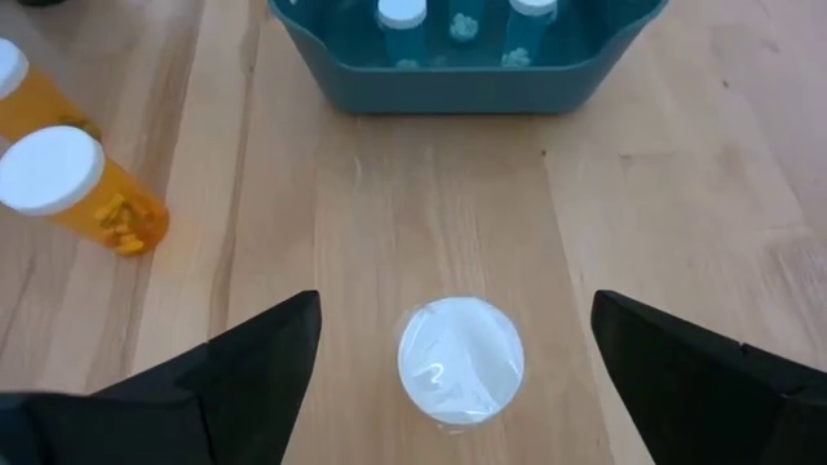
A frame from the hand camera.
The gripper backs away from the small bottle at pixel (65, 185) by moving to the right.
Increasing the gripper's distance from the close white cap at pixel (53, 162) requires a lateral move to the right.
